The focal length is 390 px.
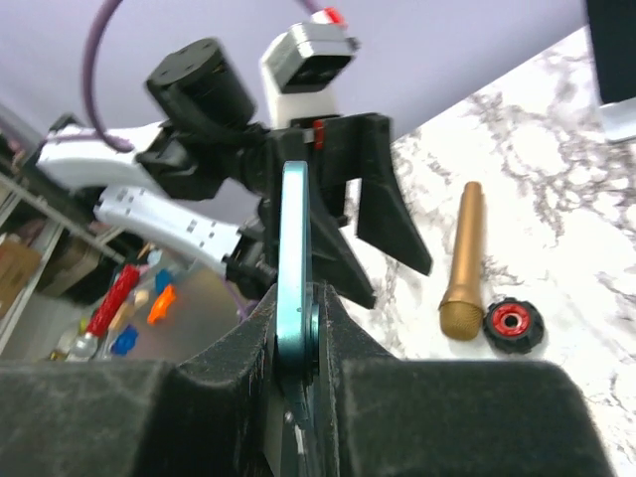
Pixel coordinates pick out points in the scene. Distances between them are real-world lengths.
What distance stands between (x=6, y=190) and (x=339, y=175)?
9.464 ft

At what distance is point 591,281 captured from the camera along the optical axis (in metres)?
0.411

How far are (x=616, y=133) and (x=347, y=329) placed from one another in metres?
0.564

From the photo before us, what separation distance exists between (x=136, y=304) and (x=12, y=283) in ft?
5.484

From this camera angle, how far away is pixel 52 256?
247.3 cm

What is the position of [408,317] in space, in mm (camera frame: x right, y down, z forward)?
(114, 99, 505)

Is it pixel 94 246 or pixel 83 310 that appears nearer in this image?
pixel 94 246

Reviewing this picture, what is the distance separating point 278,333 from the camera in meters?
0.101

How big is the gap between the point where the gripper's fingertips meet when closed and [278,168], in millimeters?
116

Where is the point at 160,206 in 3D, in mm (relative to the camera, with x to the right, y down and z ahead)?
(-217, -47, 527)

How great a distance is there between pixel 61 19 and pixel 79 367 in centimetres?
78.8

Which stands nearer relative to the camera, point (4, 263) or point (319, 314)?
point (319, 314)

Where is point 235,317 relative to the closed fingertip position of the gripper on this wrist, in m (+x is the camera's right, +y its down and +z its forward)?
(-0.145, 0.116, 0.539)

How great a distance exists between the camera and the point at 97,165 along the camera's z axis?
0.415 meters

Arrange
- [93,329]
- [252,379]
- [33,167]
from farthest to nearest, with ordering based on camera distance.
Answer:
[93,329]
[33,167]
[252,379]

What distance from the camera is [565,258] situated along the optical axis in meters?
0.440

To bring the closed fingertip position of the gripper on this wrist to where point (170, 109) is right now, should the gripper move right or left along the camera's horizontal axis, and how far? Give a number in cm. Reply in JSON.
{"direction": "left", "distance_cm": 11.0}

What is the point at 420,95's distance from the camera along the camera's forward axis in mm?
743

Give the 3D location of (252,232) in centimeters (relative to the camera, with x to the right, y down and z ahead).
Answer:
(-9.4, -1.2, 54.2)

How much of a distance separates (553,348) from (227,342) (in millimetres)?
408

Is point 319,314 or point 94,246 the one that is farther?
point 94,246

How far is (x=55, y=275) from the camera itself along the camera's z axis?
2.527m

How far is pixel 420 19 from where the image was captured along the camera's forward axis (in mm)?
657

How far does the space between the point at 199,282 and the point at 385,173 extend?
2.046ft

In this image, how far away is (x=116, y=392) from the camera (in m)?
0.033

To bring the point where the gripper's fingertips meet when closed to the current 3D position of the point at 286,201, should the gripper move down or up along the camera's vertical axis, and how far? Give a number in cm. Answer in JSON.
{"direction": "up", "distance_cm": 3.1}

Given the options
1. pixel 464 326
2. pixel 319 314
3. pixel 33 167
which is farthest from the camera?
pixel 33 167
